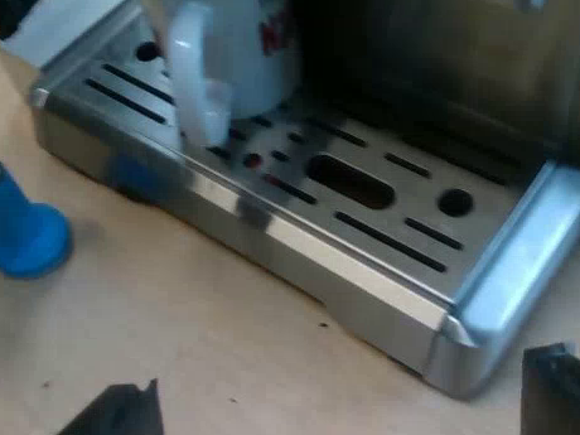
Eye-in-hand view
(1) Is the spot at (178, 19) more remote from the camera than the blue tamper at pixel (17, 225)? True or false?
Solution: false
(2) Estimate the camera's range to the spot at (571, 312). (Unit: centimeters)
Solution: 41.5 cm
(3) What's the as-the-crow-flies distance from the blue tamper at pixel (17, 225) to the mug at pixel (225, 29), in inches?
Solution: 6.5 in
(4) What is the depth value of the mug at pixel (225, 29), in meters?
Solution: 0.398 m
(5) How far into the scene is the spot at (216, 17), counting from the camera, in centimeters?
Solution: 39.1 cm
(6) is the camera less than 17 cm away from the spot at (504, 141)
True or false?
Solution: false
